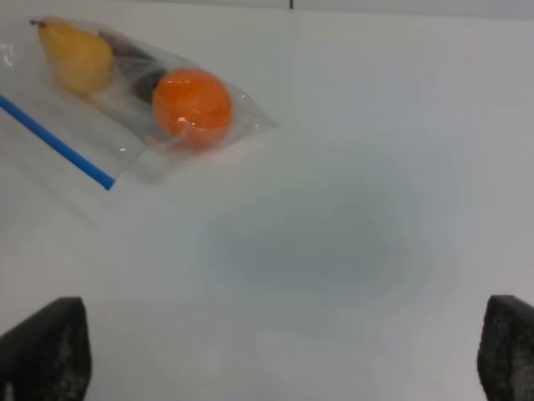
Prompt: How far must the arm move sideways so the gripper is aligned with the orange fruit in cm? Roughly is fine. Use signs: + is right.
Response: -7

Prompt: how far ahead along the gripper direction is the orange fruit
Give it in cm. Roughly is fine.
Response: 38

